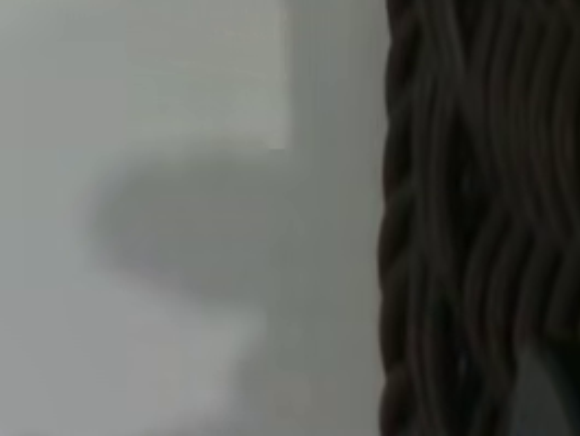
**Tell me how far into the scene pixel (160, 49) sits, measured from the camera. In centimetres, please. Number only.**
31.5

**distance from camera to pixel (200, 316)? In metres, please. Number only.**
0.308

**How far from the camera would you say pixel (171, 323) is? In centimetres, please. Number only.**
30.8

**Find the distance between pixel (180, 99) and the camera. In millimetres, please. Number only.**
313

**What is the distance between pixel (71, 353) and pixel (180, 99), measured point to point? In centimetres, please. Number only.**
6.4

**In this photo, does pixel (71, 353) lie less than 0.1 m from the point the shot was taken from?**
no

